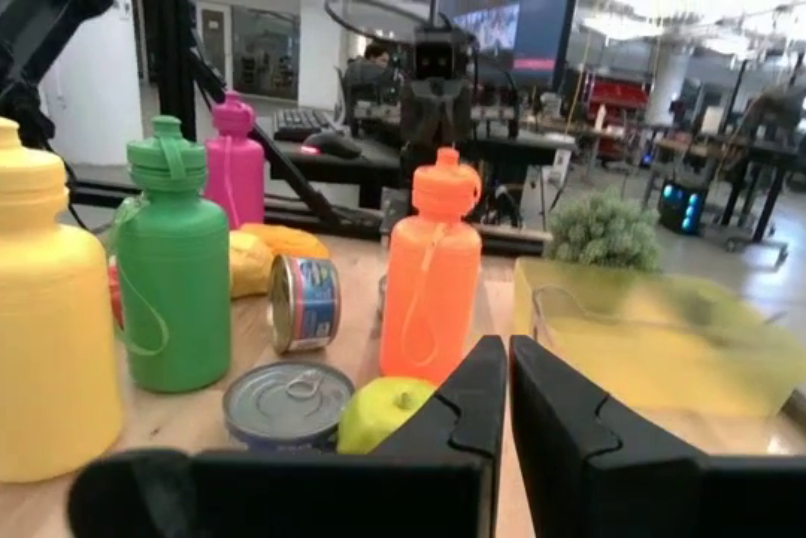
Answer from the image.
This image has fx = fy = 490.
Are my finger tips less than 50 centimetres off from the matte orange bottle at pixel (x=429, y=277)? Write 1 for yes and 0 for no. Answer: 1
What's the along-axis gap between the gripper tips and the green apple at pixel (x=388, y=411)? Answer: 0.142 metres
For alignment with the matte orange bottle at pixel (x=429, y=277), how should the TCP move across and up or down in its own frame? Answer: 0.033 metres to the left, 0.069 metres down
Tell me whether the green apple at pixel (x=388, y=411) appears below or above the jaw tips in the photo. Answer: below
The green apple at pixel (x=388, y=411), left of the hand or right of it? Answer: left
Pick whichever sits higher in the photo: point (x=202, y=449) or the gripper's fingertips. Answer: the gripper's fingertips
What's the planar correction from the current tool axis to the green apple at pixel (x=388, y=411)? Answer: 0.053 metres to the left, 0.121 metres down
